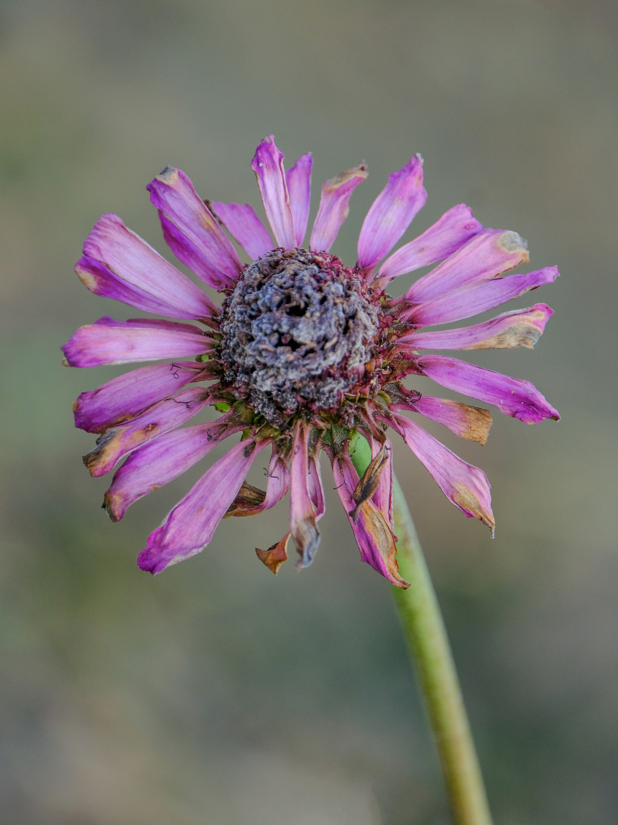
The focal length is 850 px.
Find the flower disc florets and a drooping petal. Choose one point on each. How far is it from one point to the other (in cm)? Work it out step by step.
Flower disc florets: pixel (297, 334), depth ≈ 8.0 cm
Drooping petal: pixel (478, 298), depth ≈ 8.5 cm
Gap across the image ≈ 1.8 cm
Depth gap = 8.5 - 8.0 = 0.5 cm
Distance = √(gap across the image² + depth gap²) = √(1.8² + 0.5²) = 1.9 cm
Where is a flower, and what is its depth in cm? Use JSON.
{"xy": [297, 354], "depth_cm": 8.0}
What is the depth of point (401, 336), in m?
0.087
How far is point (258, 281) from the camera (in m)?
0.084
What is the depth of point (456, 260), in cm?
8.6
